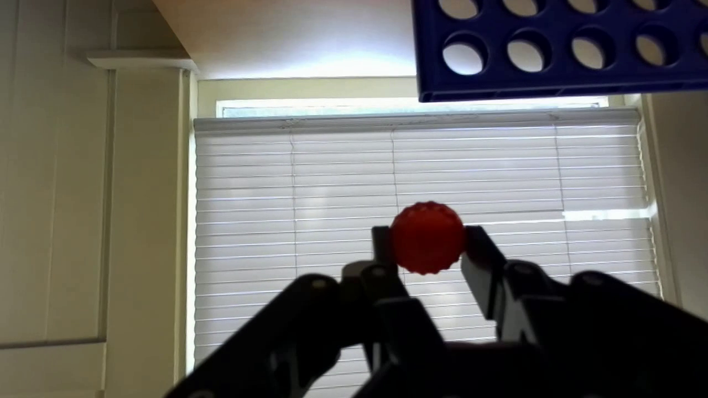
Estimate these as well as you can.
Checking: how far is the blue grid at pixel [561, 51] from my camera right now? roughly 22 cm
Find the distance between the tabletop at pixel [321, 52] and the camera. roughly 67 cm
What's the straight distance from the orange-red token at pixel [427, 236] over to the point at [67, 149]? roughly 79 cm
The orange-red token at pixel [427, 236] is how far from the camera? roughly 16 cm
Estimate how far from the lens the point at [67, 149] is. roughly 73 cm
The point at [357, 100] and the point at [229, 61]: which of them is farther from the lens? the point at [357, 100]
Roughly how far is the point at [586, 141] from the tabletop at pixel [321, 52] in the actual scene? roughly 56 cm
